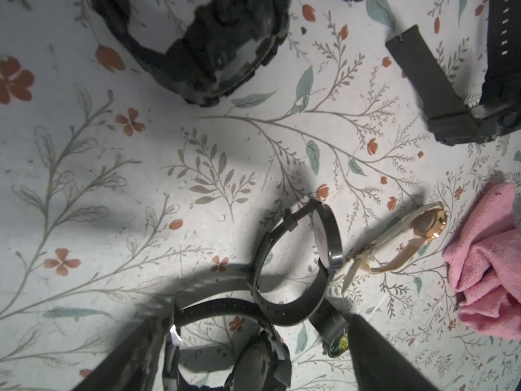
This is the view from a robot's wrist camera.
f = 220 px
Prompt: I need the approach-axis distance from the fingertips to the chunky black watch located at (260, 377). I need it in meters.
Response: 0.015 meters along the approach axis.

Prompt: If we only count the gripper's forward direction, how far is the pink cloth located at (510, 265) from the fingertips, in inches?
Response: Around 4.8 inches forward.

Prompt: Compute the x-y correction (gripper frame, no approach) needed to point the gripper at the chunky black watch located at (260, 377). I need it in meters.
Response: Move 0.005 meters right and 0.068 meters down.

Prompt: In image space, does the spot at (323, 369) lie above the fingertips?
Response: No.

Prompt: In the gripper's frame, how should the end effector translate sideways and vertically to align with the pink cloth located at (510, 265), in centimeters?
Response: Go 27.7 centimeters right and 7.8 centimeters down.

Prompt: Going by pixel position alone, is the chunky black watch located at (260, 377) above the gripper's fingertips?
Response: No.

